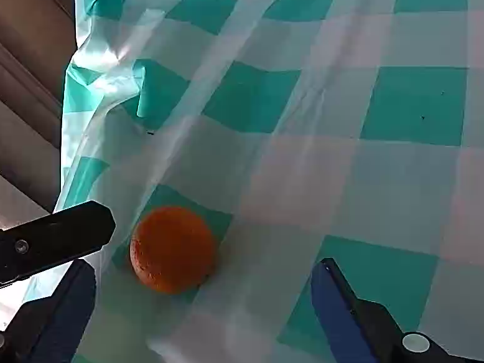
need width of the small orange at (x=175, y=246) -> 4.3 centimeters
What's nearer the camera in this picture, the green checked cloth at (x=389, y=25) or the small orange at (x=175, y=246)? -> The small orange
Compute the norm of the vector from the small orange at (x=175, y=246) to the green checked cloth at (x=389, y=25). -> 20.3 centimeters
